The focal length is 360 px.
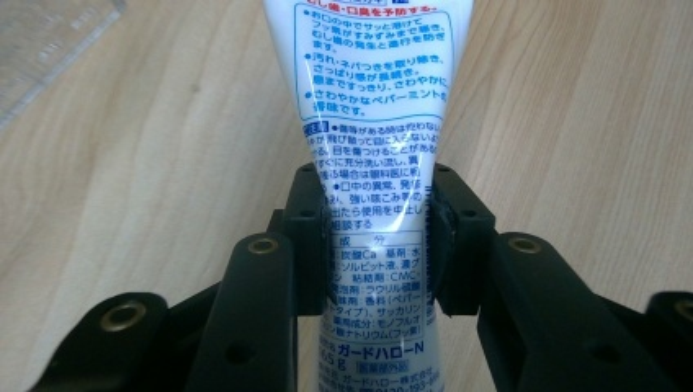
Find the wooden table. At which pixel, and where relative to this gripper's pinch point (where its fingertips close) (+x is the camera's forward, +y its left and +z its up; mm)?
(571, 123), offset (43, -89, 39)

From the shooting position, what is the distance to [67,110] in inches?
5.68

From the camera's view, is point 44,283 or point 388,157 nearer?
point 388,157

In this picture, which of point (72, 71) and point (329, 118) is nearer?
point (329, 118)

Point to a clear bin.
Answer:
(41, 41)

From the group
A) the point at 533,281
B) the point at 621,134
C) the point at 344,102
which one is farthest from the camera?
the point at 621,134

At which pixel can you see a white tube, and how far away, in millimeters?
(371, 105), 87 millimeters

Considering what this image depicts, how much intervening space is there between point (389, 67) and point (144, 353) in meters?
0.077

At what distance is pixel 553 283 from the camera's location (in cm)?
6.4

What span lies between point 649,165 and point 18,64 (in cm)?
25.7

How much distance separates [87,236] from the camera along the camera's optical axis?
0.136 m

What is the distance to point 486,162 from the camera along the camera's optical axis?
0.150 m

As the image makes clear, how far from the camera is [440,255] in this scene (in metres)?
0.084

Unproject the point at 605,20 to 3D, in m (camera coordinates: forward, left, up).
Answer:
(0.166, -0.124, 0.083)

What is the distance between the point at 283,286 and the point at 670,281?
0.168 metres

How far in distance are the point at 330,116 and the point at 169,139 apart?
0.089 metres

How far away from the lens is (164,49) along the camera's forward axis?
15.2 centimetres

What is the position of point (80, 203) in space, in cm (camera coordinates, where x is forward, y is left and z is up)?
(13.8, 10.4, -0.3)

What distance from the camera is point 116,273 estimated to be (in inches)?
5.26

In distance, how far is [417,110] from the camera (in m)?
0.087
